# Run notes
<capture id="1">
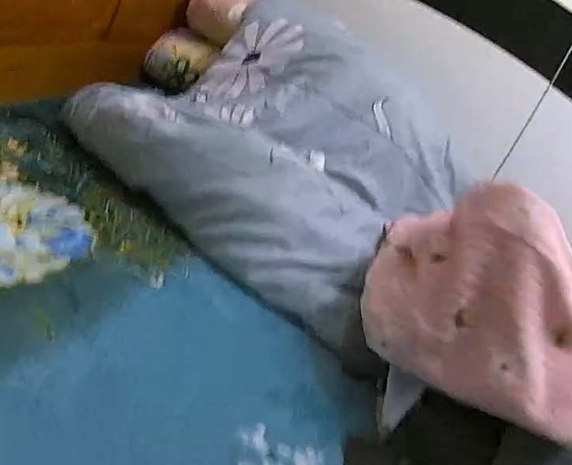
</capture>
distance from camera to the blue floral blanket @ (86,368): 391 mm
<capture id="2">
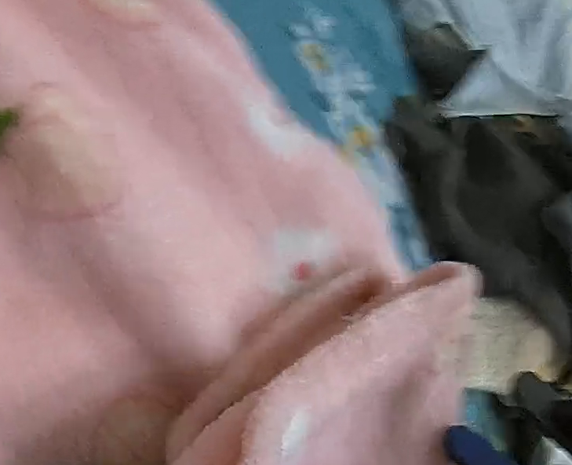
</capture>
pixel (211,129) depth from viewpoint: 165 mm
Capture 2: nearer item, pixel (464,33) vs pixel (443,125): pixel (443,125)
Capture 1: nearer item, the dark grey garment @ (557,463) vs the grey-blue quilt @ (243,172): the dark grey garment
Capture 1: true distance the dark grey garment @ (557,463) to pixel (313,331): 327 mm
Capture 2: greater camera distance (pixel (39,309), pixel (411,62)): pixel (411,62)
